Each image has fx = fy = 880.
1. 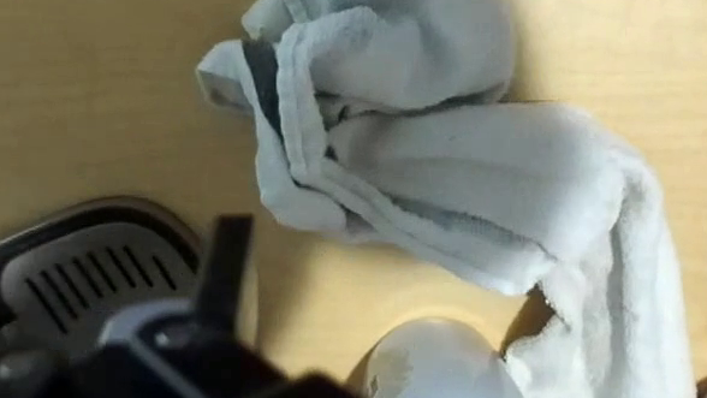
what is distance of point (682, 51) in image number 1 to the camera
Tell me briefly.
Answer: 0.413 metres, roughly.
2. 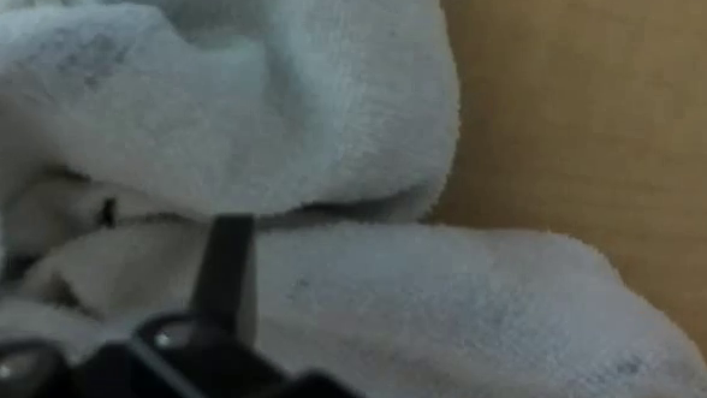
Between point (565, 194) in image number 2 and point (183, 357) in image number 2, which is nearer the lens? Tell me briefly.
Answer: Should be point (183, 357) in image number 2.
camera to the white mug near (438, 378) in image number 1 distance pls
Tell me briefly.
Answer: 0.387 metres or so.
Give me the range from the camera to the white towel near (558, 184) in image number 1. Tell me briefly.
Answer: Estimated at 0.381 metres.
